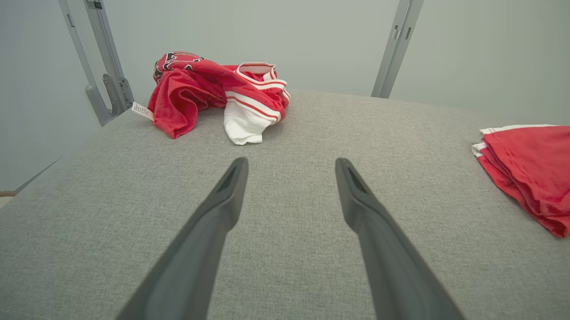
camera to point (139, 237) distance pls Its depth is about 182 mm.
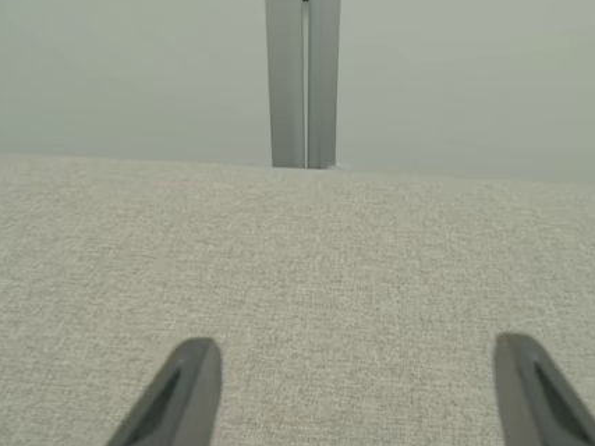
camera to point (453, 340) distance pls Its depth is about 282 mm.
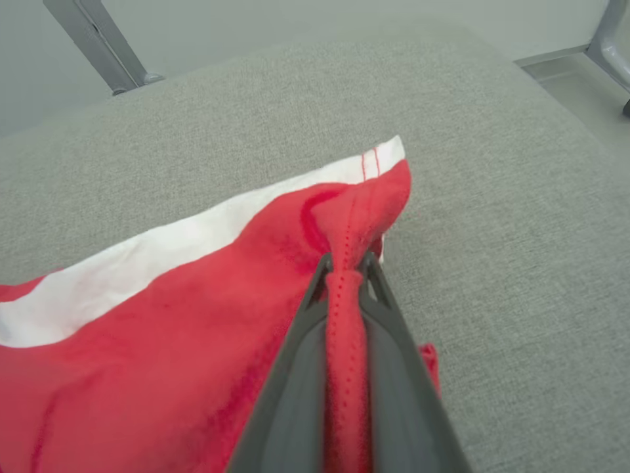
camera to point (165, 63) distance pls Its depth is about 563 mm.
